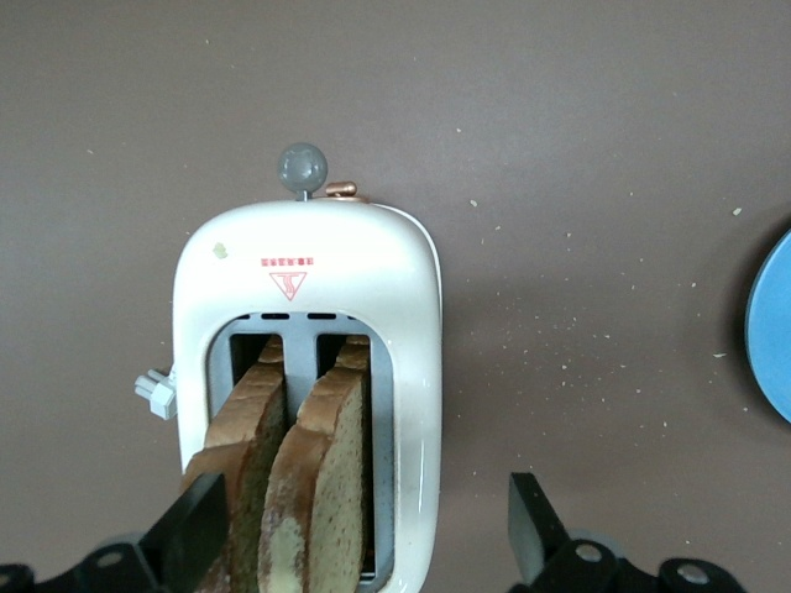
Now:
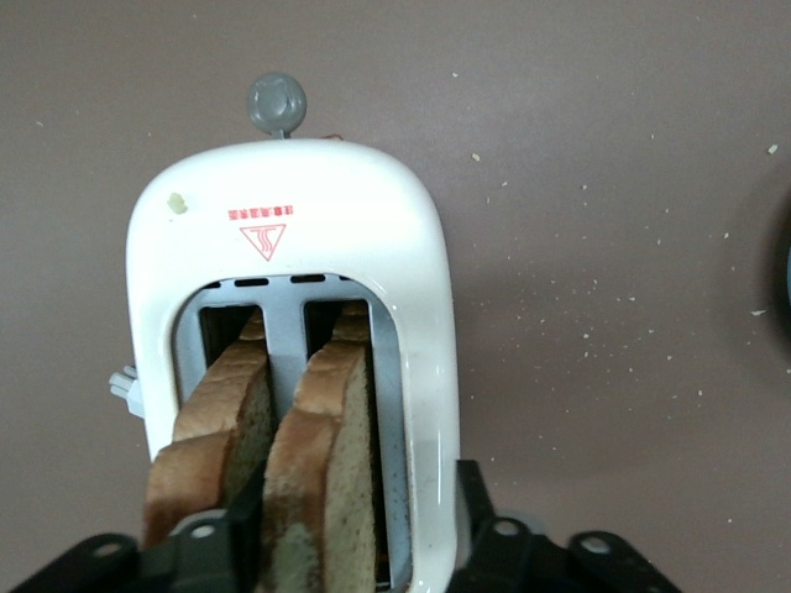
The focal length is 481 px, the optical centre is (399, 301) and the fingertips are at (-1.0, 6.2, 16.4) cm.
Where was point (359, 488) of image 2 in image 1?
[346, 493]
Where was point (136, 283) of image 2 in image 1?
[180, 312]
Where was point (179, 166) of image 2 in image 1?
[222, 217]
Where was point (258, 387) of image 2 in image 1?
[274, 405]
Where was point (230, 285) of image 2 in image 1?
[257, 318]
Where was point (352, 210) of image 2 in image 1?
[361, 264]
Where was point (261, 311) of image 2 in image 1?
[281, 340]
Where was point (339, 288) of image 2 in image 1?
[347, 325]
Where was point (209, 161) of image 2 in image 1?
[246, 216]
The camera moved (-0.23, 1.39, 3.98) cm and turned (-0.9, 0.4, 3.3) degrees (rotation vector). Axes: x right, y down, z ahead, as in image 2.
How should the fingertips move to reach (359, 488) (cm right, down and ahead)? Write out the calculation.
In image 1: (346, 493)
Lens distortion: small
With the camera's turn undone = (346, 493) rotated by (0.9, -0.4, -3.3) degrees = (354, 487)
Parallax in x = 354 - 359 = -5 px, too small to triangulate
Estimated depth ≈ 16.8 cm
Right of the camera = (x - centre x) × depth / focal length = (359 - 399) × 16.8 / 481 = -1.4 cm
Down from the camera = (y - centre y) × depth / focal length = (488 - 301) × 16.8 / 481 = 6.5 cm
From the fingertips = (right, down, depth) - fingertips = (-1.4, 6.5, 16.8) - (-1.0, 6.2, 16.4) = (-0.4, 0.3, 0.4) cm
Would the fingertips close on that exact spot? yes
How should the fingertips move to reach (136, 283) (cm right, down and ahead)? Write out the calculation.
In image 1: (180, 312)
Lens distortion: small
With the camera's turn undone = (180, 312) rotated by (0.9, -0.4, -3.3) degrees = (177, 317)
Parallax in x = 177 - 136 = 41 px
Pixels from centre = 177 - 399 = -222 px
Depth = (focal length × move right - pixels from centre × move ahead) / parallax = (481 × (-0.23) - (-222) × 3.98) / 41 = (-110.63 - (-883.56)) / 41 = 772.93 / 41 = 18.9 cm
Right of the camera = (x - centre x) × depth / focal length = (136 - 399) × 18.9 / 481 = -10.3 cm
Down from the camera = (y - centre y) × depth / focal length = (283 - 301) × 18.9 / 481 = -0.7 cm
From the fingertips = (right, down, depth) - fingertips = (-10.3, -0.7, 18.9) - (-1.0, 6.2, 16.4) = (-9.3, -6.9, 2.5) cm
Would the fingertips close on that exact spot? no
